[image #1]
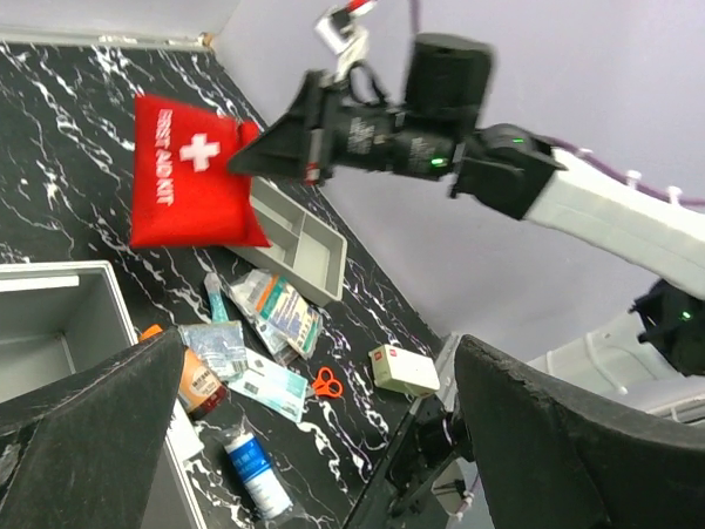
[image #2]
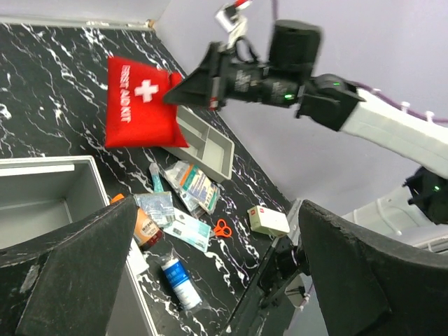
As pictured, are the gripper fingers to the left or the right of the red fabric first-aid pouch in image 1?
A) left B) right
B
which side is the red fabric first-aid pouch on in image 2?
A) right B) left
B
